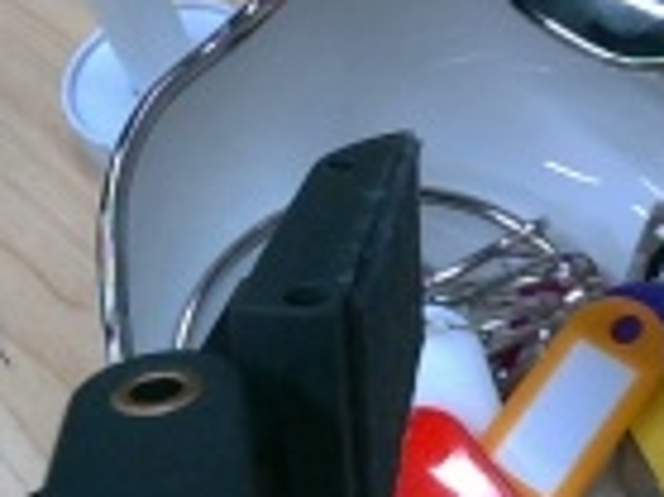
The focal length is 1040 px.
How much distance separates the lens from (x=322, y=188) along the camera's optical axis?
9.8 centimetres

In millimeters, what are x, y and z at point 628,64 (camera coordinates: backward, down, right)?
(-138, -25, 41)

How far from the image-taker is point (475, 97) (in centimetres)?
21.4

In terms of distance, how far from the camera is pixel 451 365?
0.676 ft

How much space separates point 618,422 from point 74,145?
0.625 feet

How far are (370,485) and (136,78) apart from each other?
23.0cm

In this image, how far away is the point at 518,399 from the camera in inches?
7.63

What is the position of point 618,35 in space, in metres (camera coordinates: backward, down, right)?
(-0.139, -0.030, 0.040)

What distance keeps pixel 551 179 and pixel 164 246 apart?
78 millimetres

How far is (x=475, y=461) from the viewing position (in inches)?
7.27

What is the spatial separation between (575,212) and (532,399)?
0.143 ft

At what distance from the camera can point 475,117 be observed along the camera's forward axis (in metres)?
0.215

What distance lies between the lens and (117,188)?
7.39 inches

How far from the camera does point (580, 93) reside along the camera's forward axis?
0.206m

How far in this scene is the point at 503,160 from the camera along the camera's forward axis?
21.6cm

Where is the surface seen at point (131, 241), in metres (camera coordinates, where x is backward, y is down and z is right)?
(-0.191, -0.002, -0.033)
